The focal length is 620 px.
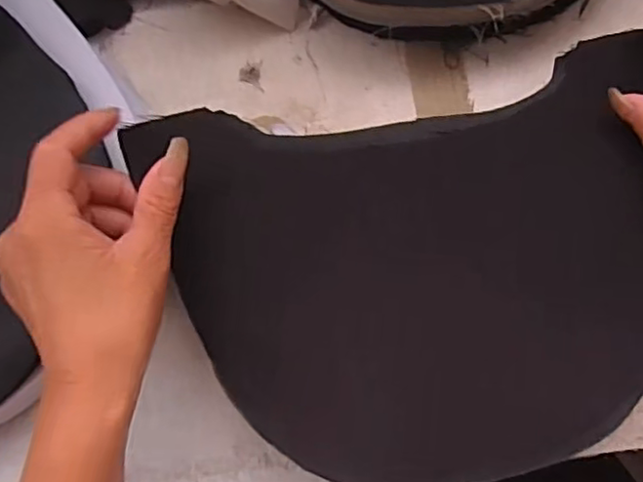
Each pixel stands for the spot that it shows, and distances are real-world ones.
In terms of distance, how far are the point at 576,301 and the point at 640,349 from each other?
3.8cm

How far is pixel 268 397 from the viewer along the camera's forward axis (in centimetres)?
31.8

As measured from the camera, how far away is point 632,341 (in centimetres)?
27.9

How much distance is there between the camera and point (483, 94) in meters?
0.39

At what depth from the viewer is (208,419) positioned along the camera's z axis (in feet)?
1.24

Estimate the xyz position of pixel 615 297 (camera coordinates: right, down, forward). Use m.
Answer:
(0.146, 0.028, 0.284)

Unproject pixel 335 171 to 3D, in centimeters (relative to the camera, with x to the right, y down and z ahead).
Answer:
(1.0, -3.6, 32.1)

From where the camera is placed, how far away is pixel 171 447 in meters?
0.38

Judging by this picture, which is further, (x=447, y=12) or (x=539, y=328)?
(x=447, y=12)

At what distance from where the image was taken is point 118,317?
0.951 feet

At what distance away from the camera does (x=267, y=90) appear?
409mm

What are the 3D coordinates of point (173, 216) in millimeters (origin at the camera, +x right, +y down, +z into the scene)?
(-68, -11, 313)

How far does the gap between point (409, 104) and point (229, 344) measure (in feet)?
0.61

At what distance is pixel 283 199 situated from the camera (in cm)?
32.4

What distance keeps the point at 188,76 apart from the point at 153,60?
0.03 metres

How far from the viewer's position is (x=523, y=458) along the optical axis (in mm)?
288

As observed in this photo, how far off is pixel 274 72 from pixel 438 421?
0.795ft

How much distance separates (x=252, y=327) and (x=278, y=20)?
0.20 m

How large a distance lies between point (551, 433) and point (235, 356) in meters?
0.16
